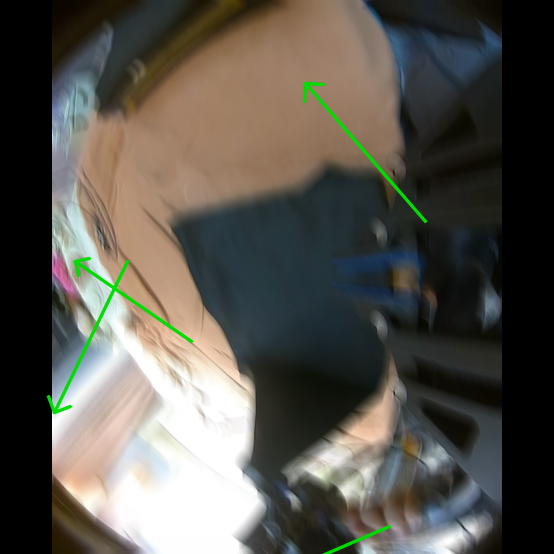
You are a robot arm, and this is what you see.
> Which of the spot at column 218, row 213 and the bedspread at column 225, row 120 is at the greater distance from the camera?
spot at column 218, row 213
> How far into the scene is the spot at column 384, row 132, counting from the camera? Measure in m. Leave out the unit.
0.127
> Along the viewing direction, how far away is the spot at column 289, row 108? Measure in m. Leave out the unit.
0.140
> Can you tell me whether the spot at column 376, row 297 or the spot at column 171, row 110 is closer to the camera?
spot at column 376, row 297
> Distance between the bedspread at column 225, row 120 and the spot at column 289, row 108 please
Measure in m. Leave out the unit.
0.071
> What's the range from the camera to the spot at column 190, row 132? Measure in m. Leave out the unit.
0.192
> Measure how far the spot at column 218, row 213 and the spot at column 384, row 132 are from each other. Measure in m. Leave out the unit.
0.188
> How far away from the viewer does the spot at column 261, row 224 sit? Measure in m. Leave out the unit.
0.212
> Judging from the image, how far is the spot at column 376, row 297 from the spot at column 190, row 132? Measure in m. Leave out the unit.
0.254
